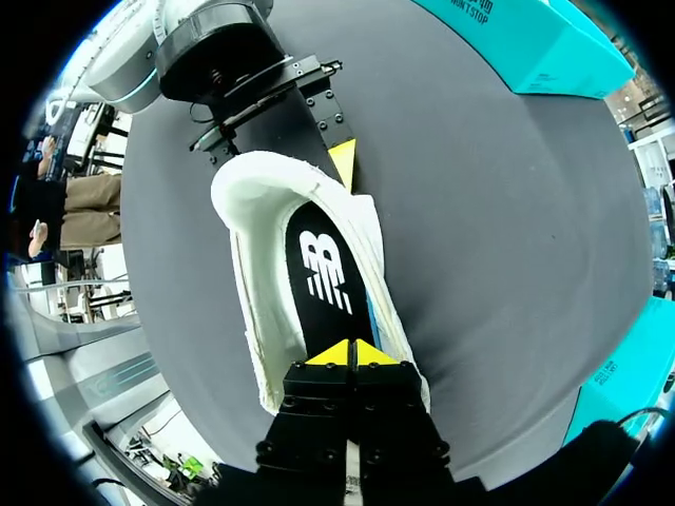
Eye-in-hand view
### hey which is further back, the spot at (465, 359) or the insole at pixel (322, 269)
Farther: the spot at (465, 359)

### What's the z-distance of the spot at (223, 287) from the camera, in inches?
Roughly 8.1 in.

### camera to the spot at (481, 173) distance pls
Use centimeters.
Looks like 16.4 cm.

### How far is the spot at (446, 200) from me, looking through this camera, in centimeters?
17.1 cm.

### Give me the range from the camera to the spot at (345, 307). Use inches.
Somewhere near 5.4 in.

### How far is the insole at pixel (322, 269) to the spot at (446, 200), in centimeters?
I'd say 11.7 cm.

